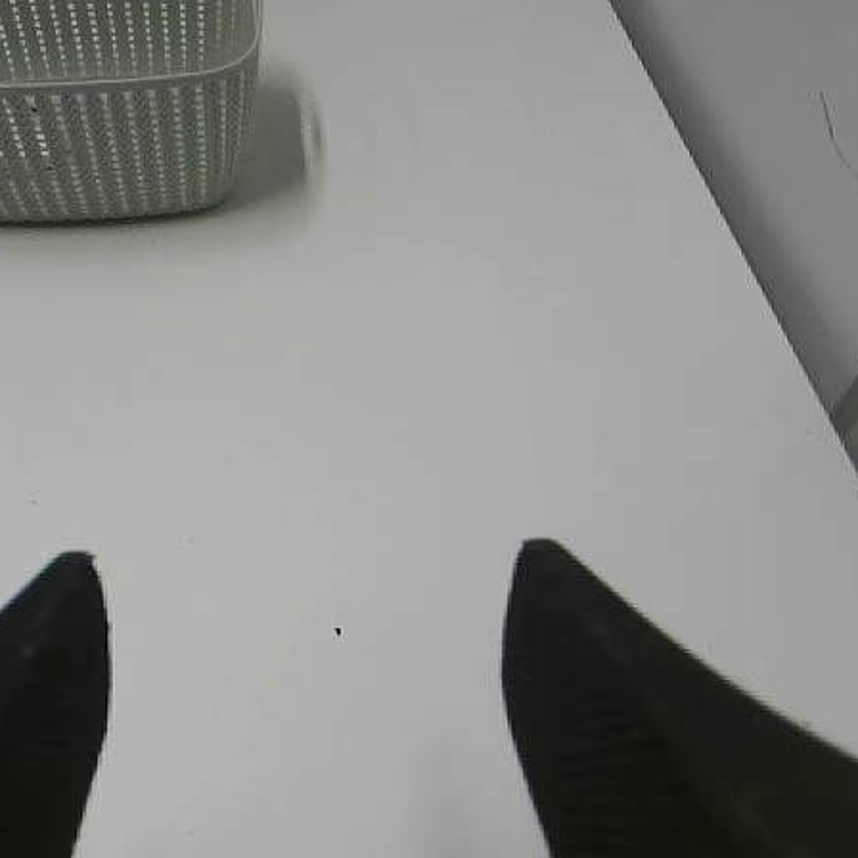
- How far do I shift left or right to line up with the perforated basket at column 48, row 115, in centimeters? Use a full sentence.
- The sideways correction needed to align the end effector with the perforated basket at column 48, row 115 is 11.4 centimeters left.
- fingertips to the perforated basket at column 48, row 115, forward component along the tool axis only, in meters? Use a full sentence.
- The gripper's remaining advance to be level with the perforated basket at column 48, row 115 is 0.361 meters.
